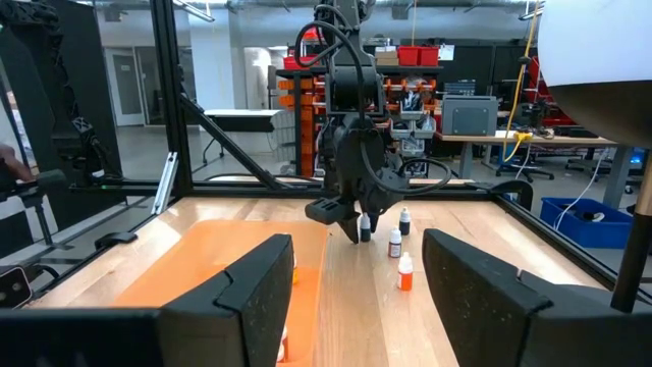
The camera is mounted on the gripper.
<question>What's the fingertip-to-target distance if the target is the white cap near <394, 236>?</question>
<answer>41.4 cm</answer>
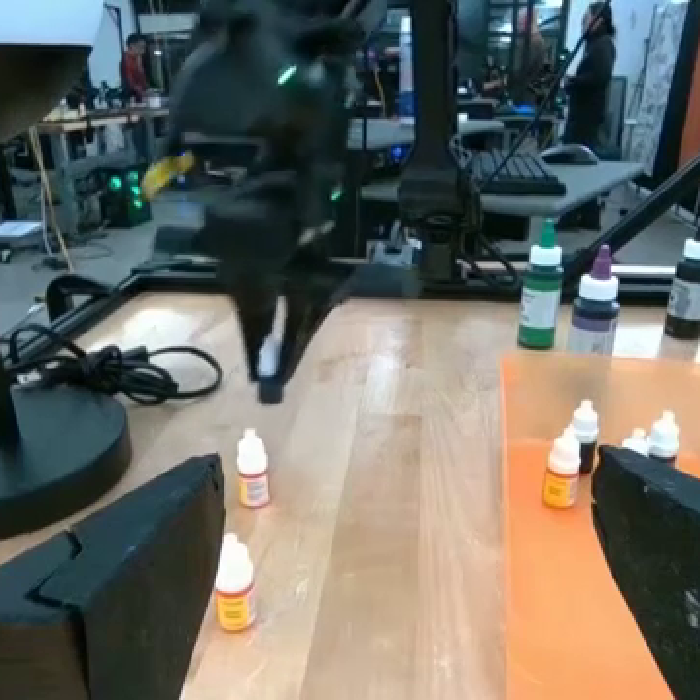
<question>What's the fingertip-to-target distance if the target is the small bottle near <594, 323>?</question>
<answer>43.2 cm</answer>
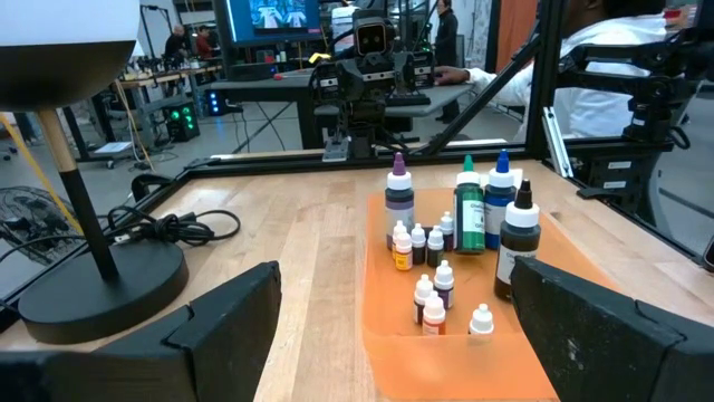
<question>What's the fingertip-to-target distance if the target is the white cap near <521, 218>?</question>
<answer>24.6 cm</answer>
